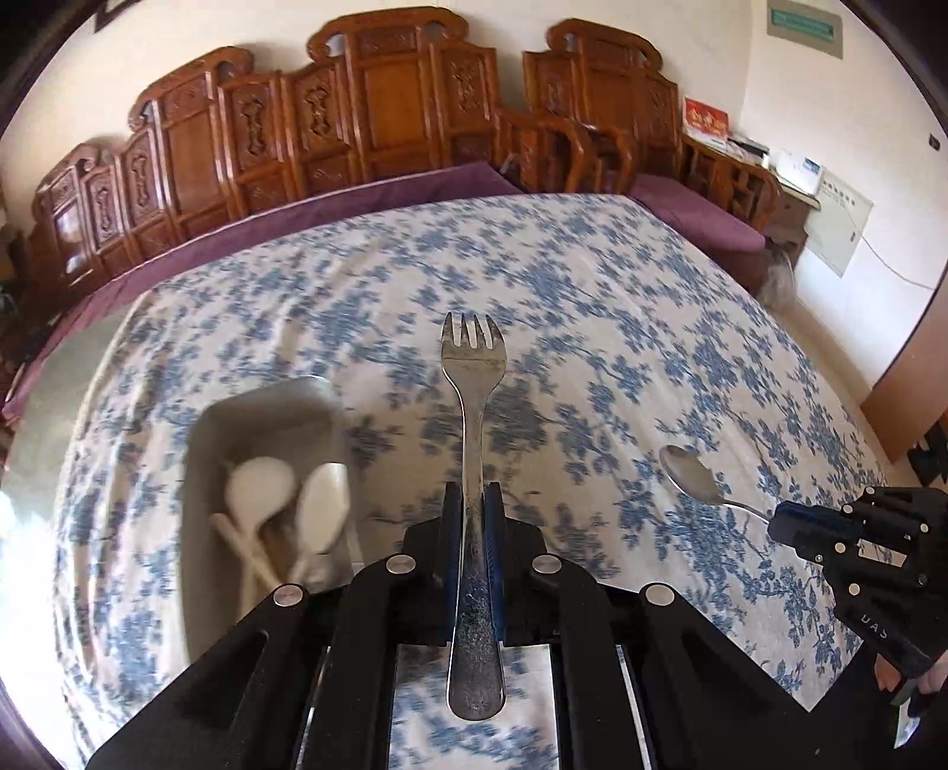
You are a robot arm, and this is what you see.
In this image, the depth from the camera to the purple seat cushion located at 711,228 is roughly 31 in.
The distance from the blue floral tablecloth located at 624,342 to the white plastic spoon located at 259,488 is 14 in.
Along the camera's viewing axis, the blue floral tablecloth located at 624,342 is 13 in out.
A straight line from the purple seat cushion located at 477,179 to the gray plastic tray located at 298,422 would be 38 in long.
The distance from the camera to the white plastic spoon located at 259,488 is 9 in.
